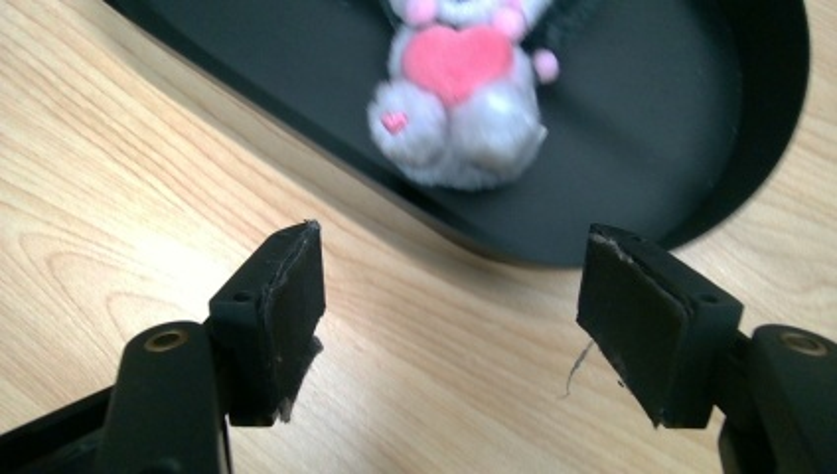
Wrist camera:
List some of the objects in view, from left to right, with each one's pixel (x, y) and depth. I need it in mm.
gray plush toy: [456, 109], 121 mm
black tray: [662, 117], 169 mm

